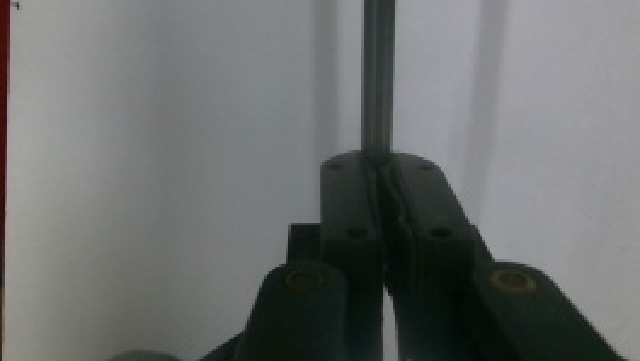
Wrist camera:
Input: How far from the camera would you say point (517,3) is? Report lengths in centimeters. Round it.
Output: Maybe 14 cm.
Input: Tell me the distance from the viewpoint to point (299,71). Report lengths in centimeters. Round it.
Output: Estimated at 15 cm.
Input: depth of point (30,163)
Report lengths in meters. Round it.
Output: Estimated at 0.16 m.
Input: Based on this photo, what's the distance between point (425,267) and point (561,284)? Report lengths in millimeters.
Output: Roughly 95 mm.
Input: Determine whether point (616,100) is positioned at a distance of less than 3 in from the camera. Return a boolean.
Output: false
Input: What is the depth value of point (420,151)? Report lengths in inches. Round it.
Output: 6 in, roughly.
